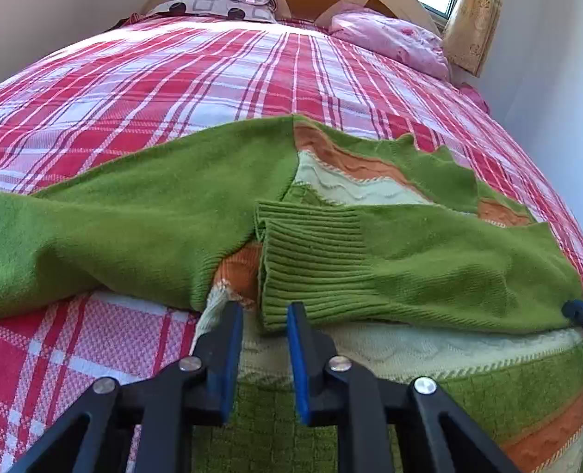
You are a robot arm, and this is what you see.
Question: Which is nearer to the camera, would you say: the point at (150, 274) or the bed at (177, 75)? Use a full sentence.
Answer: Weighing the point at (150, 274) against the bed at (177, 75) for camera distance, the nearer is the point at (150, 274).

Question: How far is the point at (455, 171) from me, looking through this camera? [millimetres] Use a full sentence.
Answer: The point at (455, 171) has a depth from the camera of 236 millimetres.

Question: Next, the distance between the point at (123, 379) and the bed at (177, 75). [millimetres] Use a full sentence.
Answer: The 3D distance between the point at (123, 379) and the bed at (177, 75) comes to 358 millimetres.

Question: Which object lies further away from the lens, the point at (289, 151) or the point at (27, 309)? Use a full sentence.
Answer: Of the two, the point at (289, 151) and the point at (27, 309), the farther is the point at (289, 151).

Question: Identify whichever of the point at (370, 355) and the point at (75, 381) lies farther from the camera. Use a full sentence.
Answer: In this photo, of the point at (370, 355) and the point at (75, 381), the more distant one is the point at (370, 355).

